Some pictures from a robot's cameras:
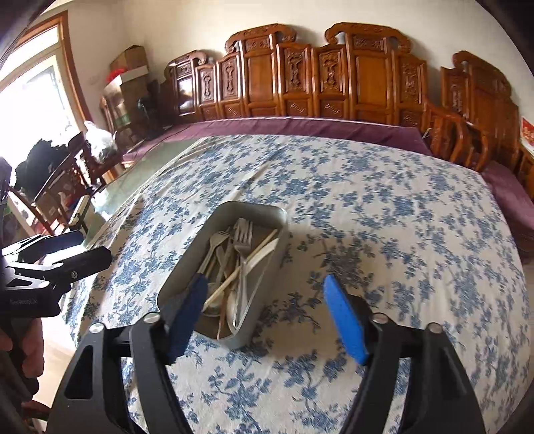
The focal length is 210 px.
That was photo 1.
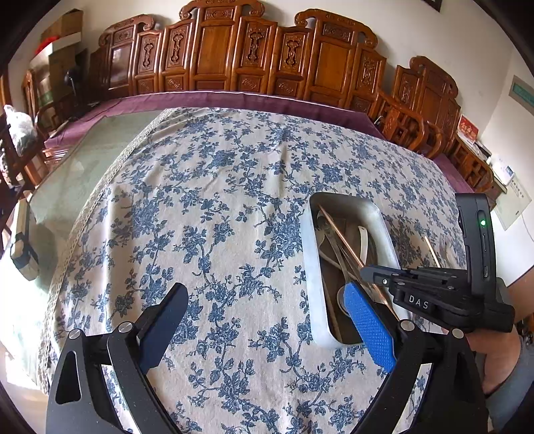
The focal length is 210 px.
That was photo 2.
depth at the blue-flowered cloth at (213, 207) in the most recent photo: 31.6 centimetres
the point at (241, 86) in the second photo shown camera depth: 101.3 centimetres
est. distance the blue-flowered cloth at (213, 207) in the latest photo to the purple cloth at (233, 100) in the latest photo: 85.1 centimetres
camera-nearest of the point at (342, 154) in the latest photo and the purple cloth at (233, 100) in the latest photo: the point at (342, 154) in the latest photo
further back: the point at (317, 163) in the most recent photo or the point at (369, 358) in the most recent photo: the point at (317, 163) in the most recent photo
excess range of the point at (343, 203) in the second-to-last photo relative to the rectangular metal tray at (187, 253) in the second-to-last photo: 9.4 centimetres
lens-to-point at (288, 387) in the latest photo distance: 17.8 centimetres
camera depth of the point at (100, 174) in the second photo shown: 33.1 centimetres
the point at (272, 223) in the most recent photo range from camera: 31.1 centimetres
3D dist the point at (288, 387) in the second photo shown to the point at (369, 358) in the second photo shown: 11.4 centimetres
